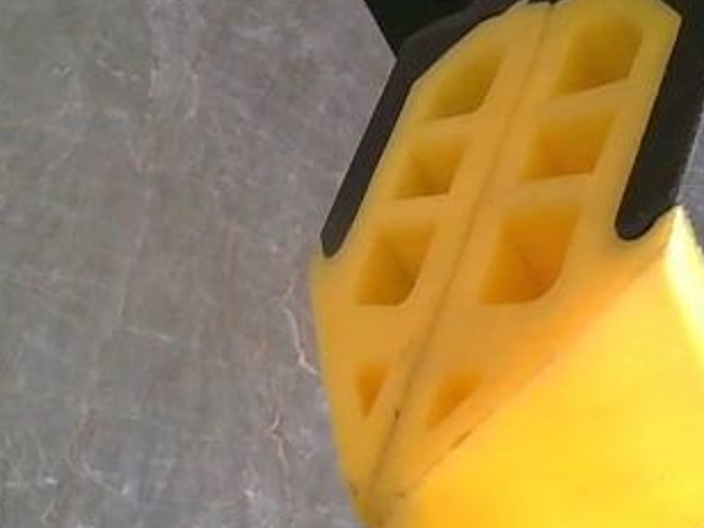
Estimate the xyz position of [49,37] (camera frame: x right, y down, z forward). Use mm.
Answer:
(-152, -115, 492)

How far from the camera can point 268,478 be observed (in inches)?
17.42

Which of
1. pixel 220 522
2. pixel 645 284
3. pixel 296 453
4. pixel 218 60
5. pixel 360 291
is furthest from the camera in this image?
pixel 218 60

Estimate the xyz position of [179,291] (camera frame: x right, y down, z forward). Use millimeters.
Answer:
(-84, 14, 464)

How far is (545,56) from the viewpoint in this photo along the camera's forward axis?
3.85 inches

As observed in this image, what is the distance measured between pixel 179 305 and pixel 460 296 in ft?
1.267

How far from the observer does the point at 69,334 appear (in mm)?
421

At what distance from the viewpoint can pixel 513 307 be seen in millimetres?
80

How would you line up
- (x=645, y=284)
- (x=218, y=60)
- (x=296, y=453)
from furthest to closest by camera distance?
(x=218, y=60) > (x=296, y=453) > (x=645, y=284)

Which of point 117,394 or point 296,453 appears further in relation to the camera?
point 296,453

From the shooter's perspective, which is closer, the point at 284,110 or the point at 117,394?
the point at 117,394

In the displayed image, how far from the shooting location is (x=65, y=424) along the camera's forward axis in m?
0.400

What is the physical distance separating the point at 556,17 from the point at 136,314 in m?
0.370

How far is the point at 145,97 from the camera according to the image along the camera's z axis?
1.676 ft

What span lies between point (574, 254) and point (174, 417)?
0.373 metres

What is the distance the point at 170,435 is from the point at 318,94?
262 millimetres

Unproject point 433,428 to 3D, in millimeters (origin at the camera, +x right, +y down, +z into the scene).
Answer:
(7, 15, 79)

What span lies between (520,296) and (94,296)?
0.375 meters

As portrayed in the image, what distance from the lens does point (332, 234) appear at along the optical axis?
109 millimetres

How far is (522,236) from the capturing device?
8.7 centimetres

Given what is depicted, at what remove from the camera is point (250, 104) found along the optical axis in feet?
1.827

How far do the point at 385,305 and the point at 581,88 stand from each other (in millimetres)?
32

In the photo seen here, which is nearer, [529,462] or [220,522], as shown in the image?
[529,462]
